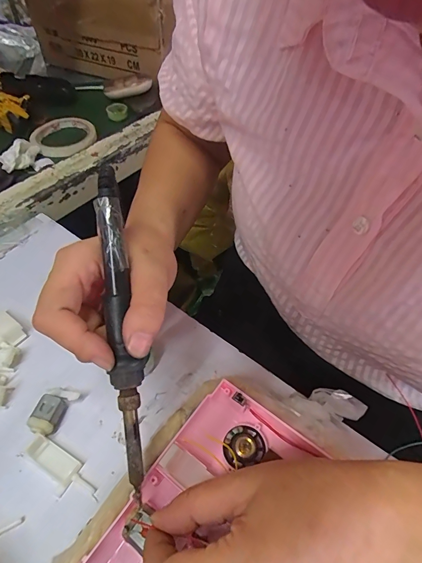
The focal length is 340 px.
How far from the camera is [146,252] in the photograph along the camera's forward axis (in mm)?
221

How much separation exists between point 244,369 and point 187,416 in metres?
0.08

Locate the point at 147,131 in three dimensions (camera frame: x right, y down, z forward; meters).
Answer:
(-0.099, -0.232, 0.528)

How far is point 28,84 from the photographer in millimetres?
569

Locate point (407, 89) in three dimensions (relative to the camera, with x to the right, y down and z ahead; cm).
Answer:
(8.9, -8.7, 15.4)

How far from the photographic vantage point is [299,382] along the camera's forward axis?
17.10 inches

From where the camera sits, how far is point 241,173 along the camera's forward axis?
0.846 feet

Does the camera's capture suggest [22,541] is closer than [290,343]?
Yes

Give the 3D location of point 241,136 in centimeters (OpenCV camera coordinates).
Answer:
(2.2, -10.7, 25.0)

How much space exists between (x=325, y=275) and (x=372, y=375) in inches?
5.24

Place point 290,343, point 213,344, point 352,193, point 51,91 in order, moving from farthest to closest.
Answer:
point 51,91, point 290,343, point 213,344, point 352,193

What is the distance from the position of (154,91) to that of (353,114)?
0.50m

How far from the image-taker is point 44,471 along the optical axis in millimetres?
250

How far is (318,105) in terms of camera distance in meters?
0.20

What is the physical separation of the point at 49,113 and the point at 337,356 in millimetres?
567

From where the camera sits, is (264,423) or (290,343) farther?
(290,343)

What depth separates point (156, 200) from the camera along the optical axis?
0.30m

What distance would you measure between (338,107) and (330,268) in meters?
0.10

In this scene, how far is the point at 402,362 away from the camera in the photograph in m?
0.25

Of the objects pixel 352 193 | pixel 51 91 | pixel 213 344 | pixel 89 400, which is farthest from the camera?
pixel 51 91

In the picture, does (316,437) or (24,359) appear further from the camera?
(24,359)

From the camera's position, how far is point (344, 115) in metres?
0.20

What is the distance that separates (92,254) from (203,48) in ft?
0.50
